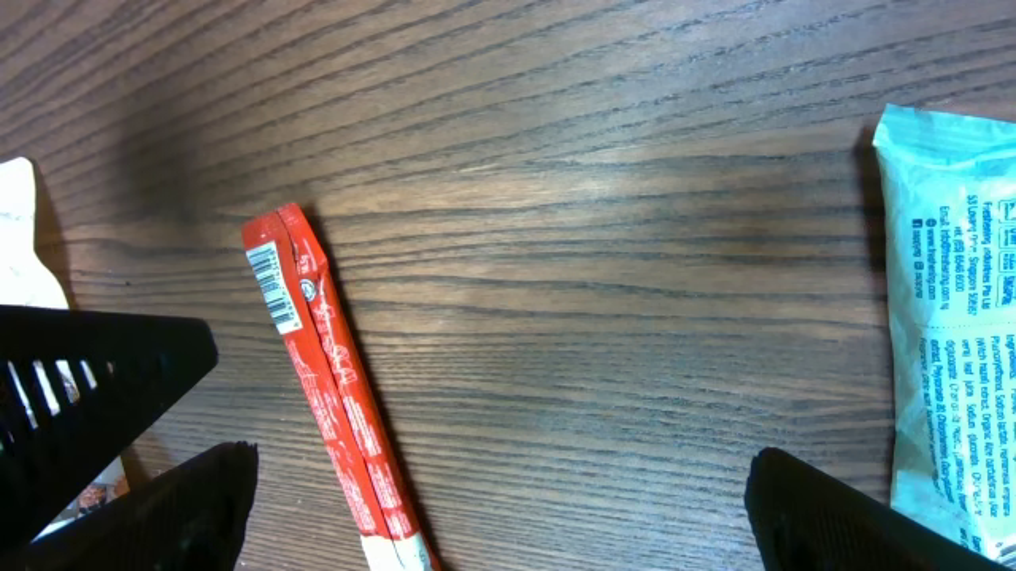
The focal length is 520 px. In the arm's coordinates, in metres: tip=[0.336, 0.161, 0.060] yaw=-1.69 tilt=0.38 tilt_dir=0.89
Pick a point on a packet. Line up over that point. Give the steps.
Packet: pixel (946, 153)
Spot straight below the gripper: (575, 349)
Gap right in the picture ≈ 0.077 m
Gap up in the picture ≈ 0.059 m
Picture right, in the arm's axes = (cos(yaw), sin(yaw)) = (cos(-1.69), sin(-1.69)) = (-0.119, -0.993)
Picture up, in the arm's axes = (-sin(yaw), cos(yaw)) = (0.993, -0.119)
Move = gap right · picture right + gap up · picture up = 0.077 · (-0.119, -0.993) + 0.059 · (0.993, -0.119) = (0.049, -0.083) m
Goal = tip + move = (0.336, 0.161) + (0.049, -0.083) = (0.385, 0.078) m
Distance to move = √(0.049² + (-0.083)²) = 0.096 m
Already lined up (within 0.02 m)? 0.096 ≥ 0.02, so no
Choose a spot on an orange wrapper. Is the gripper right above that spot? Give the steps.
Orange wrapper: pixel (288, 259)
Spot straight below the gripper: (575, 349)
Gap right in the picture ≈ -0.098 m
Gap up in the picture ≈ 0.023 m
Picture right, in the arm's axes = (cos(yaw), sin(yaw)) = (cos(-1.69), sin(-1.69)) = (-0.119, -0.993)
Picture up, in the arm's axes = (-sin(yaw), cos(yaw)) = (0.993, -0.119)
Move = gap right · picture right + gap up · picture up = -0.098 · (-0.119, -0.993) + 0.023 · (0.993, -0.119) = (0.035, 0.095) m
Goal = tip + move = (0.336, 0.161) + (0.035, 0.095) = (0.371, 0.256) m
Distance to move = √(0.035² + 0.095²) = 0.101 m
Lined up (within 0.02 m)? 0.101 ≥ 0.02, so no
